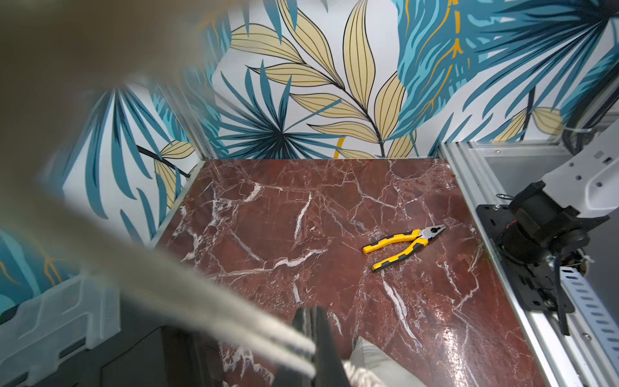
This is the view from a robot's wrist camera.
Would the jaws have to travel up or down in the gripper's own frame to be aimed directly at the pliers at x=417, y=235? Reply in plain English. It's down.
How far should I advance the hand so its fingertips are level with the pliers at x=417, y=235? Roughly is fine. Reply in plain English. Around 11 in forward.
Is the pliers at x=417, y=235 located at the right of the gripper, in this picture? yes
